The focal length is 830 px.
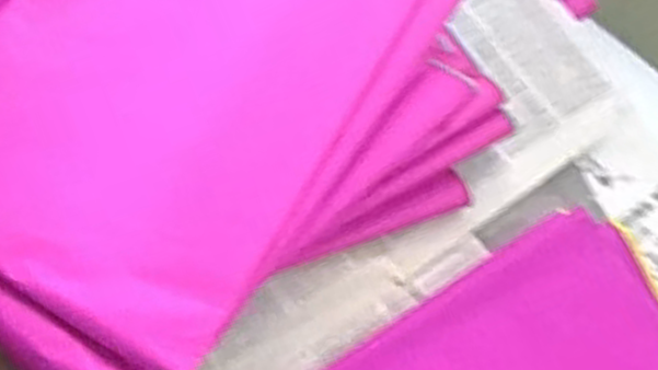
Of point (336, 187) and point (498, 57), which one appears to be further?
point (498, 57)

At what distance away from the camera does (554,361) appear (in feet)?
1.922

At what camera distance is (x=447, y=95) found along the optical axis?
604 mm

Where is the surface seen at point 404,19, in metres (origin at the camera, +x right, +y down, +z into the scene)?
(0.053, -0.120, 0.610)

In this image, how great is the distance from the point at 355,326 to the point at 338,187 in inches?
3.89

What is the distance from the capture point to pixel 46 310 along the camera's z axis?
18.02 inches

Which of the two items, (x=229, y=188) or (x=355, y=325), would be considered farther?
(x=355, y=325)

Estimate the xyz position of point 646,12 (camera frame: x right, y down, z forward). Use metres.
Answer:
(0.267, -0.150, 0.764)

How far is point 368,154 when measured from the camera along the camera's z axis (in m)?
0.567

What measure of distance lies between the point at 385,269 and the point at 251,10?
8.16 inches

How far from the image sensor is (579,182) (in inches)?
26.76

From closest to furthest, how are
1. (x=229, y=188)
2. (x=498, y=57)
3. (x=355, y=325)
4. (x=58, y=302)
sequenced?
1. (x=58, y=302)
2. (x=229, y=188)
3. (x=355, y=325)
4. (x=498, y=57)

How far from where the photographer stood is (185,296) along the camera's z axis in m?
0.479

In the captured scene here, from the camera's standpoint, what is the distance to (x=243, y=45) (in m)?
0.581

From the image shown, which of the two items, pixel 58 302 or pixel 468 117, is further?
pixel 468 117

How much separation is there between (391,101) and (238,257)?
16.5cm

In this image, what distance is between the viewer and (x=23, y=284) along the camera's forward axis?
45.9 centimetres

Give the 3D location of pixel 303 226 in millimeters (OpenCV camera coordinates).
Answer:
(-17, 26, 534)

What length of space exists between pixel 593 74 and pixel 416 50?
177mm

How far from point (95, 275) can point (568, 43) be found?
436 mm

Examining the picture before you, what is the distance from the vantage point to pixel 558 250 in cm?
61.1

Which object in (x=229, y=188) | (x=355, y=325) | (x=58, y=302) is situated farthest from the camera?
(x=355, y=325)

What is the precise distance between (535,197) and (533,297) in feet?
0.314
